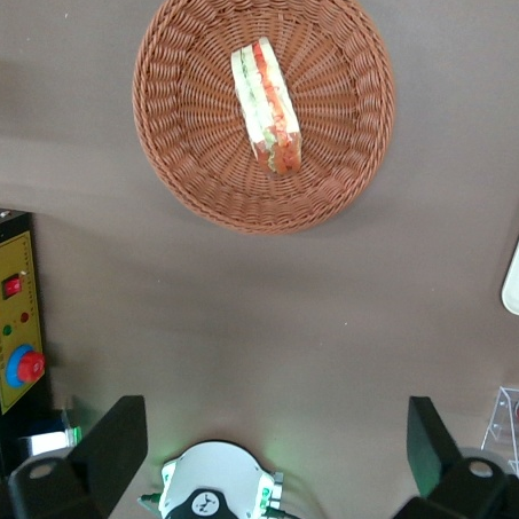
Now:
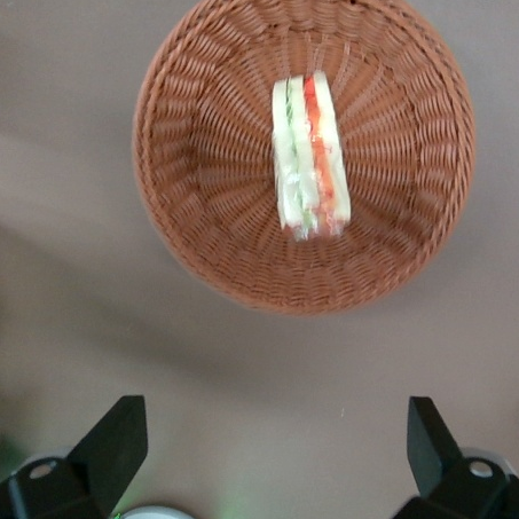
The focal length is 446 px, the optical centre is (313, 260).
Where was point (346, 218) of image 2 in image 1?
[296, 132]
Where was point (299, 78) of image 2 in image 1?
[249, 45]
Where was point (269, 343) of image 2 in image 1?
[273, 271]
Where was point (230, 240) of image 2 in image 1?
[224, 185]
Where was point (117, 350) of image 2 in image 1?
[152, 303]
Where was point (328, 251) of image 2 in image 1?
[301, 180]
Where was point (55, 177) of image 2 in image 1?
[81, 166]
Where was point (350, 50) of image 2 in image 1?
[283, 17]
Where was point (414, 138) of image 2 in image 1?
[347, 74]
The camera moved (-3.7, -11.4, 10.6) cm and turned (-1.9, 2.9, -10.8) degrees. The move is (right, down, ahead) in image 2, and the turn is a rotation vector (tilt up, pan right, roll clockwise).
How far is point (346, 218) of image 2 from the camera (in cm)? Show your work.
In image 1: (296, 132)
Lens distortion: small
With the camera's turn undone = (296, 132) rotated by (1.9, -2.9, 10.8) degrees = (299, 113)
Parallax in y = 113 - 218 = -105 px
Pixels from centre = 113 - 260 = -147 px
Depth = (focal length × move down - pixels from centre × move ahead) / parallax = (446 × (-11.4) - (-147) × 10.6) / (-105) = (-5084.4 - (-1558.2)) / (-105) = -3526.2 / (-105) = 33.6 cm
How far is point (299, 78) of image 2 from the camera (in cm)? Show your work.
In image 1: (249, 45)
Lens distortion: small
With the camera's turn undone = (249, 45) rotated by (1.9, -2.9, 10.8) degrees = (269, 15)
Parallax in y = 15 - 78 = -63 px
Pixels from centre = 15 - 260 = -245 px
Depth = (focal length × move down - pixels from centre × move ahead) / parallax = (446 × (-11.4) - (-245) × 10.6) / (-63) = (-5084.4 - (-2597)) / (-63) = -2487.4 / (-63) = 39.5 cm
